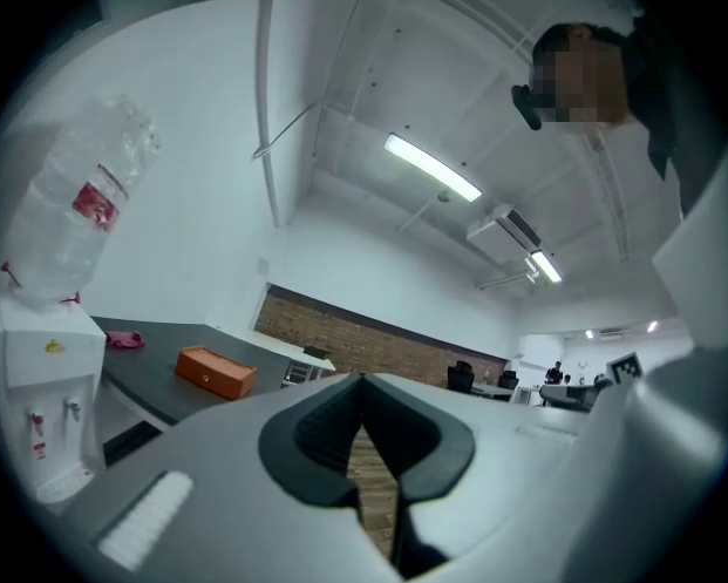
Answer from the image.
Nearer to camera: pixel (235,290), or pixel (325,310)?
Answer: Pretty sure it's pixel (235,290).
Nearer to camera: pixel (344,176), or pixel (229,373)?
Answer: Pretty sure it's pixel (229,373).
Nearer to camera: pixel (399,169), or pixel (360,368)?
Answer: Pretty sure it's pixel (399,169).
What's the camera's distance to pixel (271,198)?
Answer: Roughly 1.43 m.
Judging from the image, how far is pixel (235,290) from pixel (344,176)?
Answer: Straight line: 1.91 m.
